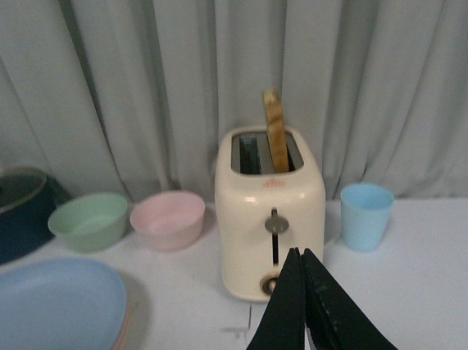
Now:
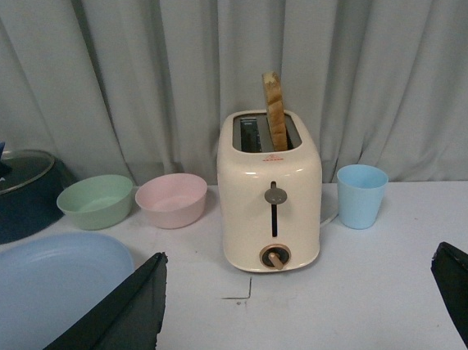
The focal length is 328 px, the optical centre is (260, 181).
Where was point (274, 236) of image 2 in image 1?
[275, 265]
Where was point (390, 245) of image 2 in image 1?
[397, 269]
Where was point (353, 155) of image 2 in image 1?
[357, 172]
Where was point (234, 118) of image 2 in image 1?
[233, 137]
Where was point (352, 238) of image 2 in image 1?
[357, 261]
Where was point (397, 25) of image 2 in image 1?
[402, 40]
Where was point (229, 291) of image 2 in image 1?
[227, 322]
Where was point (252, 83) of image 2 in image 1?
[251, 99]
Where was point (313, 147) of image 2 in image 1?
[315, 169]
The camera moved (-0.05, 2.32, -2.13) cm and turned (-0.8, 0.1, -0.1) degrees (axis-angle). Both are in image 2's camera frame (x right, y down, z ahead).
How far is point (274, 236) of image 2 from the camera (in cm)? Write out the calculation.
Same point in image 1: (275, 265)
Lens distortion: small
Corrected for the turn = (275, 265) rotated by (0.8, -0.1, 0.1) degrees = (274, 260)
Parallax in y = 260 − 236 = 24 px
Pixels from centre = 260 − 181 = 79 px
Depth = (focal length × move down − pixels from centre × move ahead) ÷ parallax = (328 × 2.32 − 79 × (-2.13)) ÷ 24 = (760.96 − (-168.27)) ÷ 24 = 929.23 ÷ 24 = 38.7 cm
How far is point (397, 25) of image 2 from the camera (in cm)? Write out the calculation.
Same point in image 1: (402, 40)
Lens distortion: small
Corrected for the turn = (402, 40) rotated by (0.8, -0.1, 0.1) degrees = (402, 35)
Parallax in y = 35 − 25 = 10 px
Pixels from centre = 35 − 181 = -146 px
Depth = (focal length × move down − pixels from centre × move ahead) ÷ parallax = (328 × 2.32 − (-146) × (-2.13)) ÷ 10 = (760.96 − 310.98) ÷ 10 = 449.98 ÷ 10 = 45.0 cm
